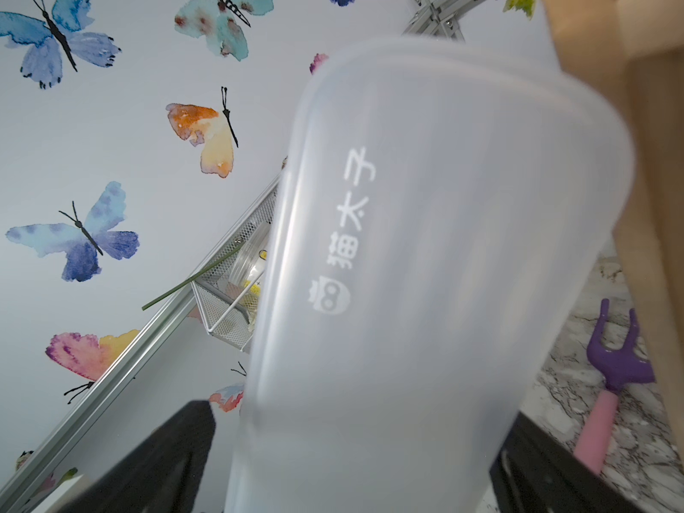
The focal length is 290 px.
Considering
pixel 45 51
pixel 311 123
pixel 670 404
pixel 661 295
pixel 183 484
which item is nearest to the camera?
pixel 311 123

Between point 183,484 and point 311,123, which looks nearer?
point 311,123

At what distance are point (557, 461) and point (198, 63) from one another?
20.83 inches

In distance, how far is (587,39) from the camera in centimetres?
7.8

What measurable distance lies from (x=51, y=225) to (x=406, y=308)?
498 millimetres

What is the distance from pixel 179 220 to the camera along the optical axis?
0.440 meters

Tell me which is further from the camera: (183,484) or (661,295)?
(661,295)

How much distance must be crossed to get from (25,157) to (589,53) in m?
0.532

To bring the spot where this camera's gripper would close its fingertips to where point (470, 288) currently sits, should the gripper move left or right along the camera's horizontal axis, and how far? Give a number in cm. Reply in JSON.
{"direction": "right", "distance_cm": 3.0}

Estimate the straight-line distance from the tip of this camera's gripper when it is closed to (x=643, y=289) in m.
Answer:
0.144

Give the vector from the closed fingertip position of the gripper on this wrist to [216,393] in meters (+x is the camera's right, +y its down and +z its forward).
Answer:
(-0.224, 0.179, 0.416)

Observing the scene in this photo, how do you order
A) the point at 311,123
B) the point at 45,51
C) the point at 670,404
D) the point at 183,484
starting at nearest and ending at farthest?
the point at 311,123 < the point at 183,484 < the point at 670,404 < the point at 45,51

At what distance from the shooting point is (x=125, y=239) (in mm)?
410

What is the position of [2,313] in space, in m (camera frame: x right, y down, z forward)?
(-0.430, 0.067, 0.357)

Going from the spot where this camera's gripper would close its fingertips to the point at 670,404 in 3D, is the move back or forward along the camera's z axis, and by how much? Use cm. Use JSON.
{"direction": "forward", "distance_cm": 8.9}

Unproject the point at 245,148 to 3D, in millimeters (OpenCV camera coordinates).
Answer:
(-157, -163, 462)

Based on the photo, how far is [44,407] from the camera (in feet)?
1.292

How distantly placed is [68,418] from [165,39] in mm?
501

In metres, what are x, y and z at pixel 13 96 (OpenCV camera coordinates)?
(-0.389, -0.175, 0.331)

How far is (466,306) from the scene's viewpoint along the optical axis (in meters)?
0.066

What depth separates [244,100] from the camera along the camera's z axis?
448 millimetres

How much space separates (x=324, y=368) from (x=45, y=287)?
0.492 meters

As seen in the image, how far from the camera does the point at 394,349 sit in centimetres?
6.9

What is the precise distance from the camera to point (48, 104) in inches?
13.67

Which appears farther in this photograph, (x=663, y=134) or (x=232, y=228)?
(x=232, y=228)

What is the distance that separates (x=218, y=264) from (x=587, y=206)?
41.3cm

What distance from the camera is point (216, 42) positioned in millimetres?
417
